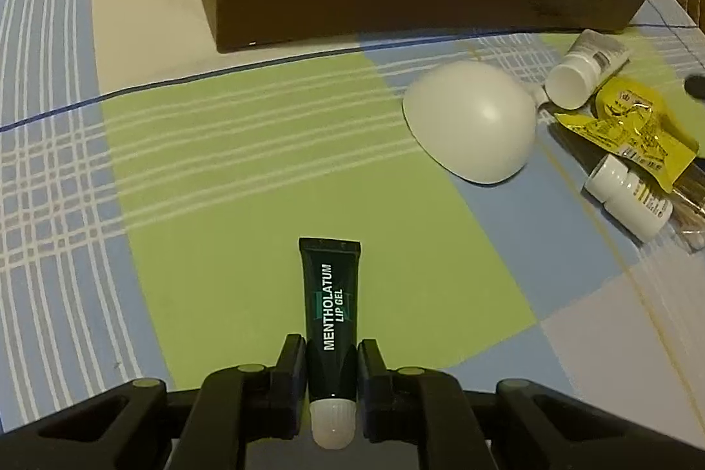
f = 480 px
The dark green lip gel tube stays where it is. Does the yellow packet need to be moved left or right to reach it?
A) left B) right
A
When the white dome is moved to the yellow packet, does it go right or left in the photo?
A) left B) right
B
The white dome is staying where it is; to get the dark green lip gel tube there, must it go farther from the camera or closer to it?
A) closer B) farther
B
